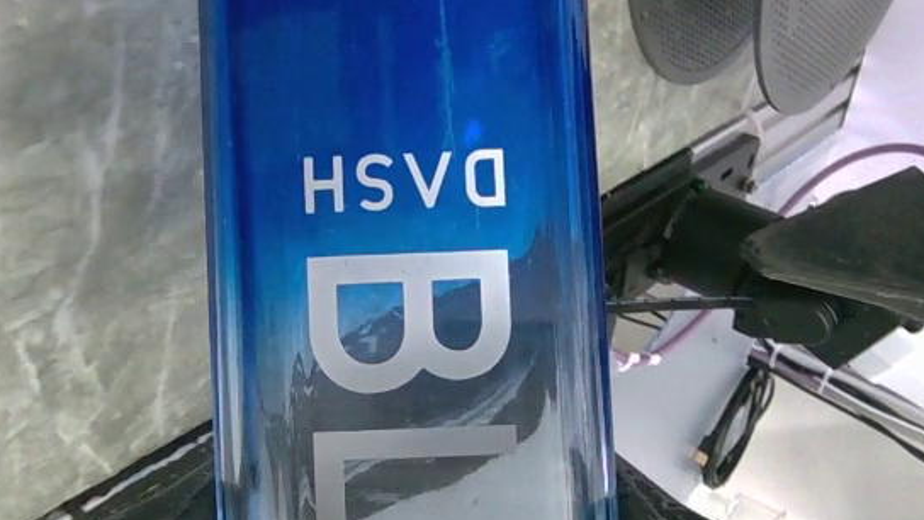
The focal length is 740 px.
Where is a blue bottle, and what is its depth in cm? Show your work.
Location: (410, 349)
Edge pixels: (215, 373), (605, 356)
Apparent size = √((605 - 215)² + (373 - 356)²) = 390 px
True size ≈ 5.7 cm
Distance from the camera = focal length × true size / apparent size = 740 × 5.7 / 390 = 10.8 cm
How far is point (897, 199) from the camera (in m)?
0.228
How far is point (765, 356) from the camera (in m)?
0.776
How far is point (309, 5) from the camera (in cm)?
10.6
